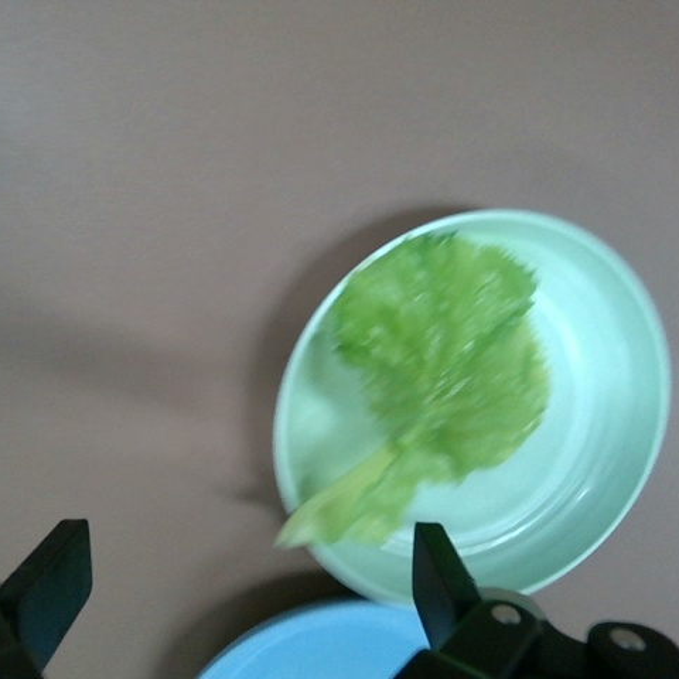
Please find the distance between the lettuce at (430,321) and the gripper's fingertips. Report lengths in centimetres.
13.7 cm.

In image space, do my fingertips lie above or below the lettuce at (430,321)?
Below.

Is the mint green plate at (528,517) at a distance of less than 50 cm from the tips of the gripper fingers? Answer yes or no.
Yes.

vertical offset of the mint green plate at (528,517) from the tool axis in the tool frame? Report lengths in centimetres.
Down 4.2 cm.

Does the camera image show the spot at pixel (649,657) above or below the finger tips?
Below.

